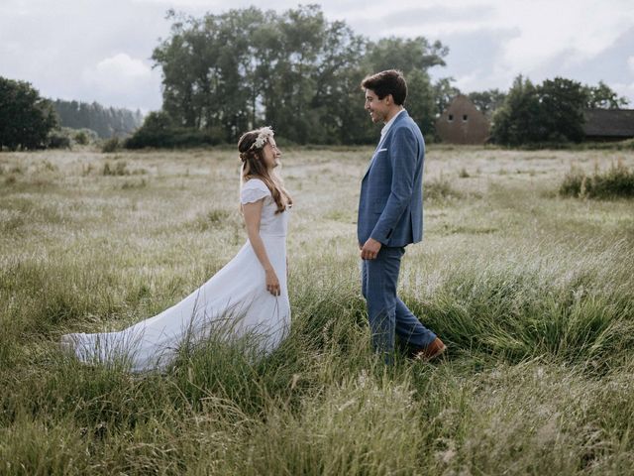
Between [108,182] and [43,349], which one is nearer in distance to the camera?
[43,349]

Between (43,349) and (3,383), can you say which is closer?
(3,383)

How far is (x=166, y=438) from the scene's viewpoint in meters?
2.84

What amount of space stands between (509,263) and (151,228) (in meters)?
7.44

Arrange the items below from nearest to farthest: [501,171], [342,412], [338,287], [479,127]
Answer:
[342,412] → [338,287] → [501,171] → [479,127]

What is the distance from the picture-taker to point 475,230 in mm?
10070

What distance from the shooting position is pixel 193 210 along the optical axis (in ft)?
39.3

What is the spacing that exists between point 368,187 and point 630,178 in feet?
42.1

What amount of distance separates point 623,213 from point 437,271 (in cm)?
819

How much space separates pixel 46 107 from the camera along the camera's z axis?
212 feet

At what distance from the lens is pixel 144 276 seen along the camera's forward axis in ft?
20.4

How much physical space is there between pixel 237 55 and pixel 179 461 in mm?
65623

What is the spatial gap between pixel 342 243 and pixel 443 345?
4.76 metres

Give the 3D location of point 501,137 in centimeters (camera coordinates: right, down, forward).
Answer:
(2081, -1133, 5647)

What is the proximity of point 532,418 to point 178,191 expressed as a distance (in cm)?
1531

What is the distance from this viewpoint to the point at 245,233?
9922 millimetres

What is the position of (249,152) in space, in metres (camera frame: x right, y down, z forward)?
(-0.55, -0.70, 4.07)

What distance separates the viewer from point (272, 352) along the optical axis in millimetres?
3797

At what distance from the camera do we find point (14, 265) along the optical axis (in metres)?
6.37

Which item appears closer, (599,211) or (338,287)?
(338,287)

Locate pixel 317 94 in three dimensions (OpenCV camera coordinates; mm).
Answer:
(66, -19170, 67125)

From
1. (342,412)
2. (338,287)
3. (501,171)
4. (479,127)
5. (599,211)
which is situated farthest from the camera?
(479,127)

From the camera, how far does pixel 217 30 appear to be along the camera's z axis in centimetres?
6322
